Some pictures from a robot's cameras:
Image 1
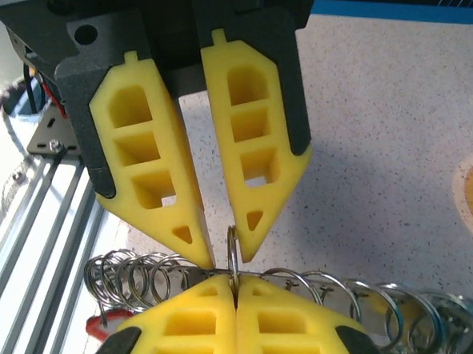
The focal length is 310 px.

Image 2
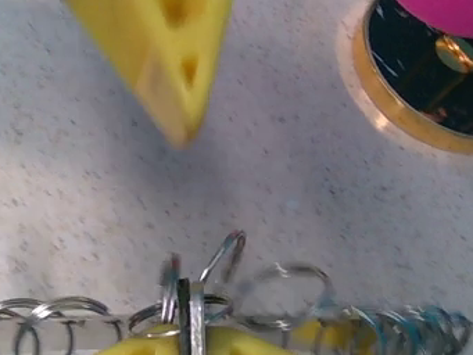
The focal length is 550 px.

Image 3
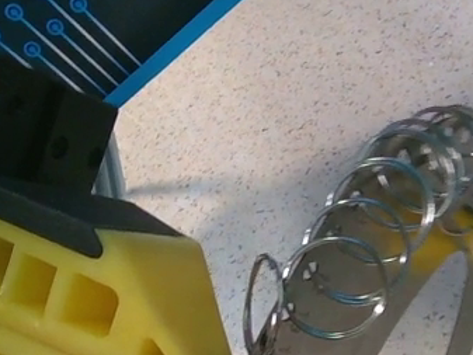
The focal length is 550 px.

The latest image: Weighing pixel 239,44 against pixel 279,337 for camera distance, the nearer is pixel 279,337.
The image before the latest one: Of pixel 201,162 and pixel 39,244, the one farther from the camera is pixel 201,162.
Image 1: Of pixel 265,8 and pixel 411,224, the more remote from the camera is pixel 411,224.
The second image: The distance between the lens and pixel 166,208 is 13.4 inches.
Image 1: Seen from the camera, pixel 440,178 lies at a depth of 14.2 inches.
